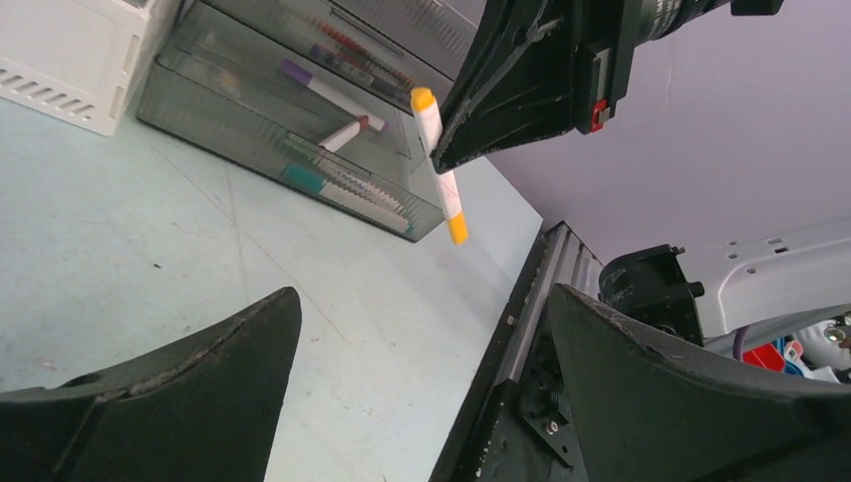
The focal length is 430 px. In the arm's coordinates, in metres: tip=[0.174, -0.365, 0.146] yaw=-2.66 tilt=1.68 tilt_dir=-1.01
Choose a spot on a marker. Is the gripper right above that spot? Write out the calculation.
Marker: pixel (423, 102)
Where the gripper would land: (257, 433)
Gap right in the picture ≈ -0.012 m (as if seen from straight overhead; perspective puts the point's pixel right of the landing spot)
Gap up in the picture ≈ 0.106 m
Picture right, in the arm's axes = (cos(yaw), sin(yaw)) = (cos(-2.66), sin(-2.66)) = (-0.886, -0.463)
Picture up, in the arm's axes = (-sin(yaw), cos(yaw)) = (0.463, -0.886)
Move = gap right * picture right + gap up * picture up = -0.012 * (-0.886, -0.463) + 0.106 * (0.463, -0.886) = (0.060, -0.088) m
New position = tip + move = (0.174, -0.365) + (0.060, -0.088) = (0.234, -0.453) m
Length of the move = sqrt(0.060^2 + (-0.088)^2) = 0.107 m
Lined up (within 0.02 m)? 0.107 >= 0.02, so no
